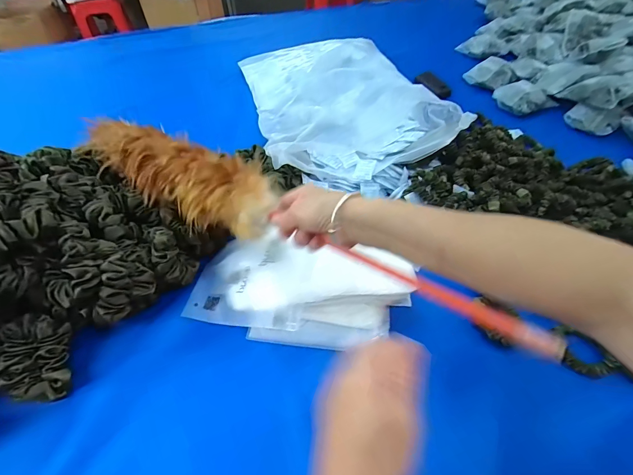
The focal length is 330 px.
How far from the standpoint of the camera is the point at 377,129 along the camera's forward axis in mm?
640

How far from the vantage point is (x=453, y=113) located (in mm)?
605

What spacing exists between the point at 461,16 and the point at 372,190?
3.031ft

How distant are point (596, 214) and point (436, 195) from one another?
25.2cm

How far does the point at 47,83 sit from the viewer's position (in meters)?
1.256

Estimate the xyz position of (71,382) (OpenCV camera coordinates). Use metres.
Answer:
(-0.304, 0.180, 0.404)

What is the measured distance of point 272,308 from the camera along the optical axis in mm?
425

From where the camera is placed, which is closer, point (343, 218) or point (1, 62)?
point (343, 218)

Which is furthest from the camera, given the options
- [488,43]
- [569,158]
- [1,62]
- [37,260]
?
[1,62]

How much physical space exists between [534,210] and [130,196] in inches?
25.32

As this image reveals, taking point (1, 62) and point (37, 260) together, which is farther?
point (1, 62)

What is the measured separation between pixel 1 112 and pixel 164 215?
128.1 centimetres

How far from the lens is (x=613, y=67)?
760mm

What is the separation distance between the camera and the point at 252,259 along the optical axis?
480 millimetres

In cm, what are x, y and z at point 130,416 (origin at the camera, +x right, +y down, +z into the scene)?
(-22.9, 22.0, 40.1)

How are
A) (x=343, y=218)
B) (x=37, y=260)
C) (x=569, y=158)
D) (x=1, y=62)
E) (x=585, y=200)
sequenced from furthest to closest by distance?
(x=1, y=62)
(x=569, y=158)
(x=585, y=200)
(x=37, y=260)
(x=343, y=218)

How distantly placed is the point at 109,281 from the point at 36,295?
0.100 meters

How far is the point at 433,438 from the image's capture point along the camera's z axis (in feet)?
1.320

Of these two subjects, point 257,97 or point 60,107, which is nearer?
point 257,97

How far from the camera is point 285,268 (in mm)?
441

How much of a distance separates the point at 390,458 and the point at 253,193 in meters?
0.291

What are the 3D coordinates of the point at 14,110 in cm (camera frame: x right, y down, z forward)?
(-115.4, -48.5, 124.6)

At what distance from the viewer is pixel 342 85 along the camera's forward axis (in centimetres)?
76.5
